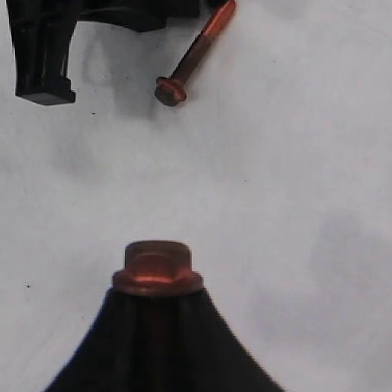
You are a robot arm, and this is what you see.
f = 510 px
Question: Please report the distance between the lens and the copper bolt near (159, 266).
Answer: Maybe 10.4 cm.

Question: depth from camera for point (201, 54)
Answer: About 29.8 cm from the camera.

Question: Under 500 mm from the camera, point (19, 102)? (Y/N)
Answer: Y

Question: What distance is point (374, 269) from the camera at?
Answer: I'd estimate 29.7 cm.

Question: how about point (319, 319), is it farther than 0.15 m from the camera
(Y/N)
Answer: Y

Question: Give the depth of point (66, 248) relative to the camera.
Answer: Approximately 29.4 cm.

